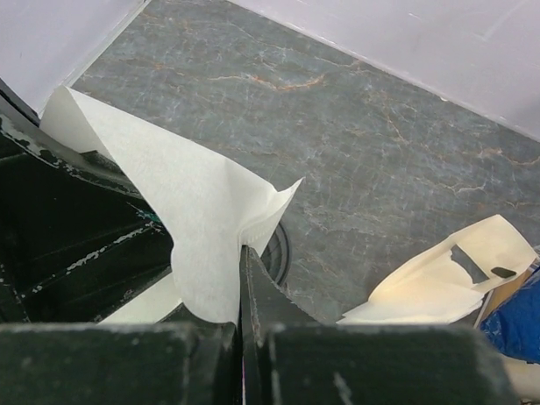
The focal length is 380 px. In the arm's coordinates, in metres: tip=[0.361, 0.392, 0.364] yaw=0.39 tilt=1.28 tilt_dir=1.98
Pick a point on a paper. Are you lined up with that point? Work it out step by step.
Paper: pixel (219, 208)
Going straight down, the gripper lands at: (239, 255)
Offset right in the image ≈ -0.004 m
Offset up in the image ≈ 0.008 m
Image right, in the arm's axes = (cos(yaw), sin(yaw)) = (cos(0.39), sin(0.39)) = (0.925, 0.380)
Image up, in the arm's axes = (-sin(yaw), cos(yaw)) = (-0.380, 0.925)
Move = offset right × image right + offset up × image up = -0.004 × (0.925, 0.380) + 0.008 × (-0.380, 0.925) = (-0.007, 0.006) m
New position = tip + move = (0.361, 0.392) + (-0.007, 0.006) = (0.354, 0.398) m
Distance to move = √((-0.007)² + 0.006²) = 0.009 m
Lined up (within 0.02 m)? 0.009 < 0.02, so yes
